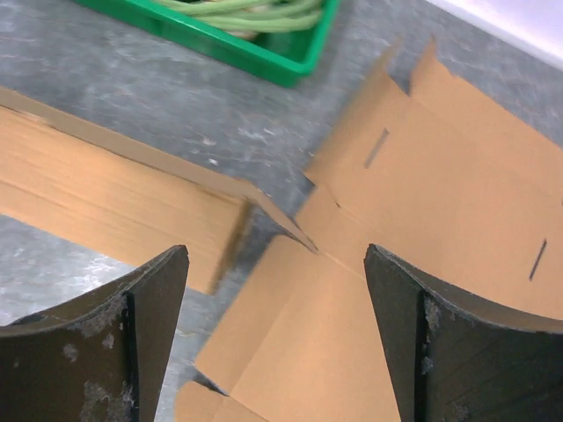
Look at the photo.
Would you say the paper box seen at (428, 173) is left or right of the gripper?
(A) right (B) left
(A) right
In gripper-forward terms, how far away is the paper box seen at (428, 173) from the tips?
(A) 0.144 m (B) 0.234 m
(B) 0.234 m
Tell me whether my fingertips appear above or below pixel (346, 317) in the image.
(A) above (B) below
(A) above
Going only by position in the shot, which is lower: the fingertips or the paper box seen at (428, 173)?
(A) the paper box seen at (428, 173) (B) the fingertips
(B) the fingertips
